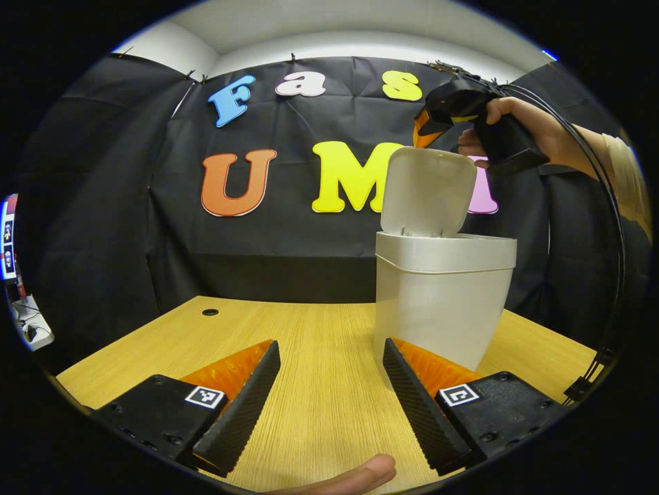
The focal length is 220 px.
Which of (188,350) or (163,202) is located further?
(163,202)

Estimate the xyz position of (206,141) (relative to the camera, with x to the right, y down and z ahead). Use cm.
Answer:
(-48.3, -47.2, 66.6)

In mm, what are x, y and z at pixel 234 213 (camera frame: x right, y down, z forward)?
(-319, -131, 681)

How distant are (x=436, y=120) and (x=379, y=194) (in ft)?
1.688

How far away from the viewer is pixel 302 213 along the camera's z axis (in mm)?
700

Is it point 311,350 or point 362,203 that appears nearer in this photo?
point 311,350

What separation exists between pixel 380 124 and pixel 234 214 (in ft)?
2.129

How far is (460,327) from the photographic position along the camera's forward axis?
233 mm

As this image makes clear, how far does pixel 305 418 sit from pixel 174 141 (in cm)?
105.6

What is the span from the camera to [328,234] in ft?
2.301

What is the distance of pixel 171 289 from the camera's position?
673 millimetres

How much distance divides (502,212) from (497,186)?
11.8cm

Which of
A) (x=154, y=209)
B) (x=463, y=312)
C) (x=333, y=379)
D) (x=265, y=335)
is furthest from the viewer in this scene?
(x=154, y=209)

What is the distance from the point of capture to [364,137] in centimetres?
69.5

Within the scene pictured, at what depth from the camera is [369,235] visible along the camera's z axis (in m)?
0.701

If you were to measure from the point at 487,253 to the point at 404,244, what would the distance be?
0.107m

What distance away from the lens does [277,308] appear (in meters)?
0.646

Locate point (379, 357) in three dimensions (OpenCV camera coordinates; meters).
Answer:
(0.087, 0.220, 0.338)

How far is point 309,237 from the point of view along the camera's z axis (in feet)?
2.292

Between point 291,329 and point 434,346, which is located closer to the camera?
point 434,346

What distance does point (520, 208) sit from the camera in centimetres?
62.4

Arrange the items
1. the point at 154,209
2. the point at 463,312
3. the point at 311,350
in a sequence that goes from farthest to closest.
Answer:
1. the point at 154,209
2. the point at 311,350
3. the point at 463,312

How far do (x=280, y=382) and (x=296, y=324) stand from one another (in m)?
0.242
